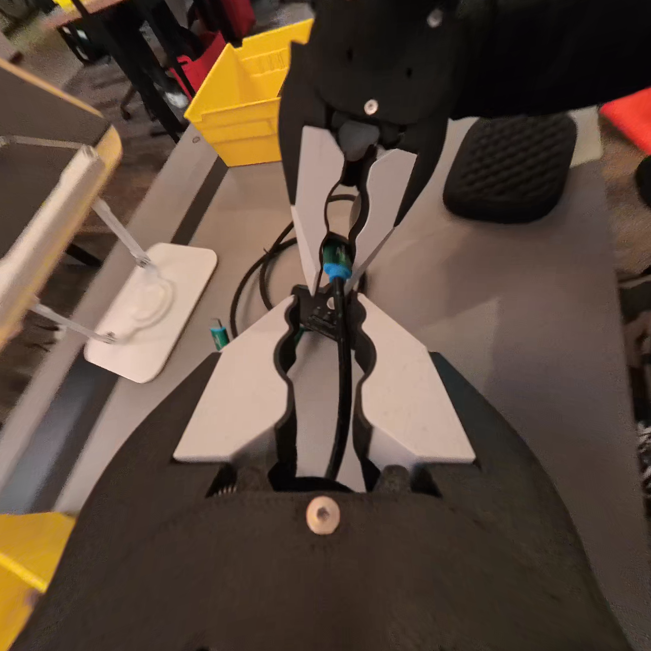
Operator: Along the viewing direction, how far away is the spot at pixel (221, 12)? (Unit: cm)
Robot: 240.0
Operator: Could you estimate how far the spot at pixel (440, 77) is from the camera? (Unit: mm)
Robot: 136
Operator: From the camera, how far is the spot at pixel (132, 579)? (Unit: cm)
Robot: 4.2
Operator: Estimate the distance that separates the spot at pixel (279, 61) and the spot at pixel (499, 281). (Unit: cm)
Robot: 57.1
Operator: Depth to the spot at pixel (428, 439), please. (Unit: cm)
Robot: 6.6
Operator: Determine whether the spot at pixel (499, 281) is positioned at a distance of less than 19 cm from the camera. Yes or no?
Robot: no
